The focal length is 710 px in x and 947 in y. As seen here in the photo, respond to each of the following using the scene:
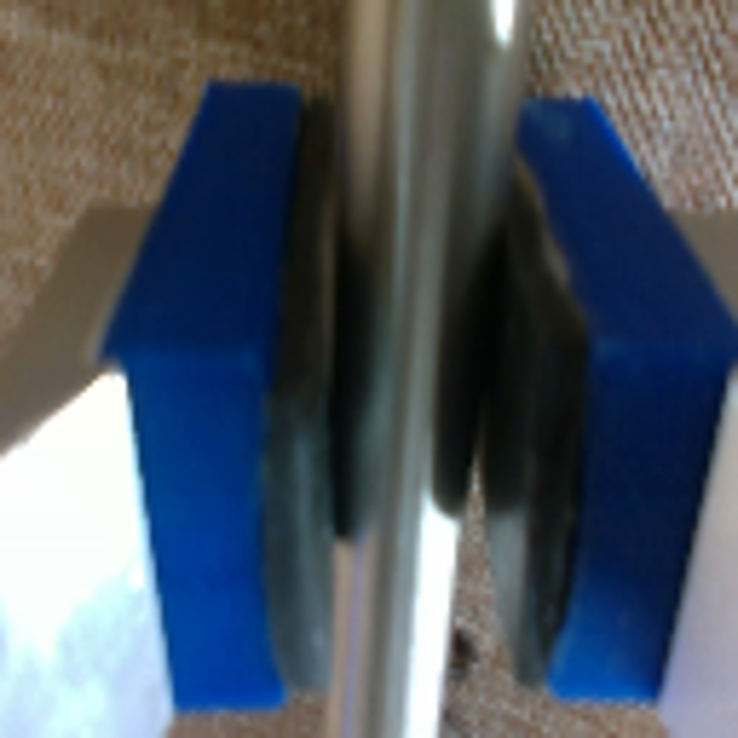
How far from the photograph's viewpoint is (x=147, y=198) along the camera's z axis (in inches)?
9.89

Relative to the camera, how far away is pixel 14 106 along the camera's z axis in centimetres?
24.9

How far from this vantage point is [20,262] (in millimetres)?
274

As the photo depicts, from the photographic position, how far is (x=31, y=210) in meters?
0.26

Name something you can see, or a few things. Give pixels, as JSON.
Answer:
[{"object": "silver bar handle", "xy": [435, 175]}]

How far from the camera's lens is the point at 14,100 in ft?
0.81
